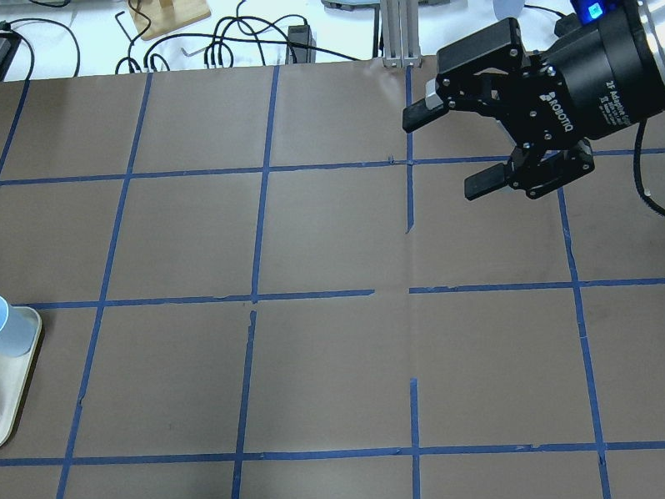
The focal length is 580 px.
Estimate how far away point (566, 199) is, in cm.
93.8
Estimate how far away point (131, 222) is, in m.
0.96
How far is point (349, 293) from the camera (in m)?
0.89
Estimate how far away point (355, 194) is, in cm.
95.9
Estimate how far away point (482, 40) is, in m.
0.39
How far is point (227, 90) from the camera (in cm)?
107.4
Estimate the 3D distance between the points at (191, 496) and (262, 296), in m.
0.30
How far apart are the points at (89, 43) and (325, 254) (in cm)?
80.9
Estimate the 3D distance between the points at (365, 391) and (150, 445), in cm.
30.5
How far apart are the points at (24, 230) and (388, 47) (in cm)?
69.0
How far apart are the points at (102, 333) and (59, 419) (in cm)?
13.4
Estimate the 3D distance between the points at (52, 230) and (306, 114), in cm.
46.7
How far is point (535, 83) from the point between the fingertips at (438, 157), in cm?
10.4
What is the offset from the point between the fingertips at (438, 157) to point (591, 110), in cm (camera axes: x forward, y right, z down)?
-9.1, 9.4, -0.8
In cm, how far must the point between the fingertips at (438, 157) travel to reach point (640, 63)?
16.6
